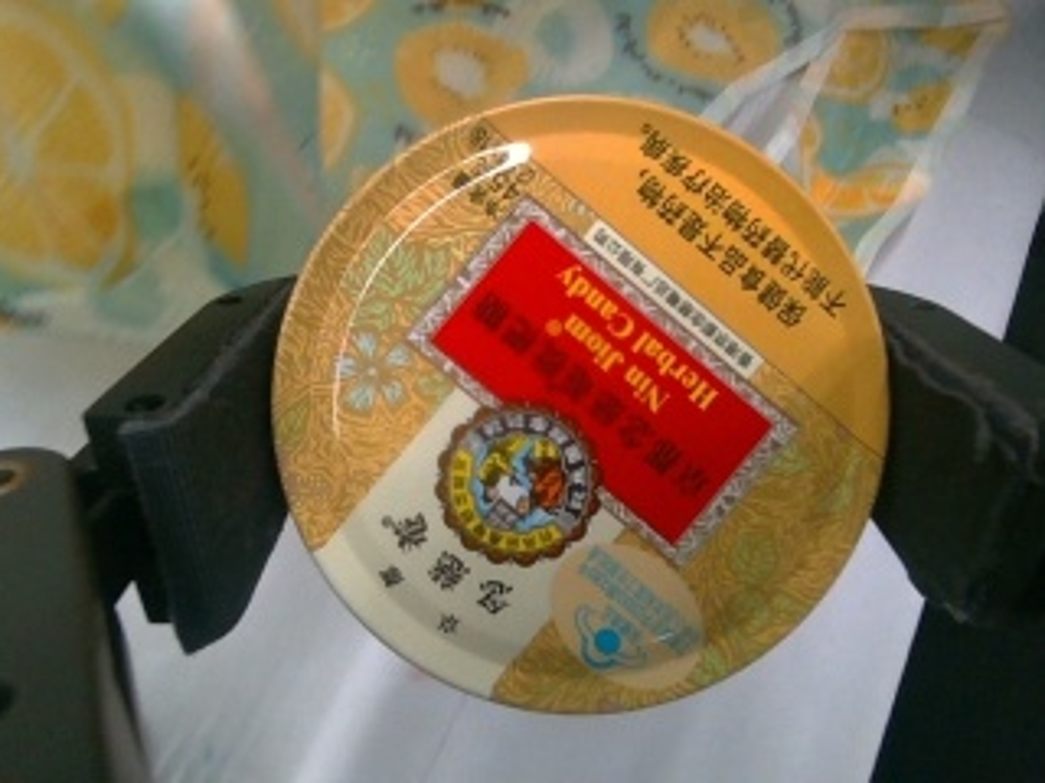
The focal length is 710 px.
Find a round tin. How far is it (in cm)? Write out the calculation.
Location: (579, 399)
Endpoints: (275, 404), (886, 404)
Apparent span = 886 - 275 = 611 px
Actual span ≈ 7.1 cm
Depth = focal length × actual span / apparent span = 710 × 7.1 / 611 = 8.3 cm
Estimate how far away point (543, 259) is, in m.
0.077
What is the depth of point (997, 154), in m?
0.258
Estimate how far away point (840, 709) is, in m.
0.195
